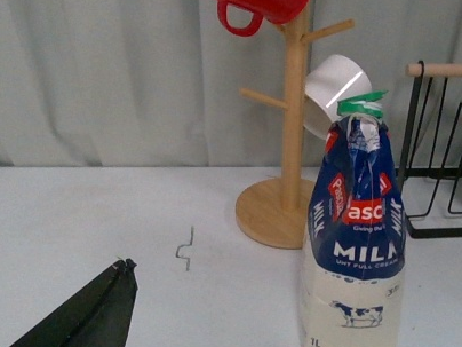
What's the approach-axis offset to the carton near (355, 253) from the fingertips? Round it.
Approx. 15 centimeters
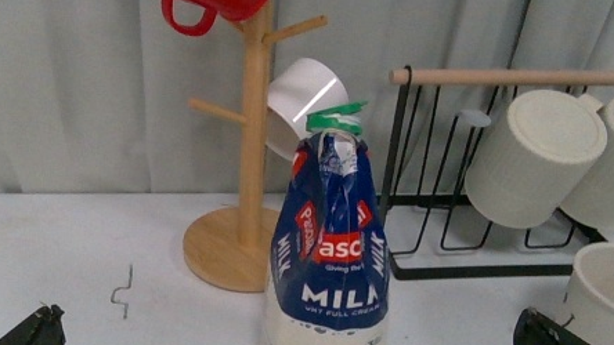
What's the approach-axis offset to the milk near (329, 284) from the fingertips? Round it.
Approx. 15 centimeters
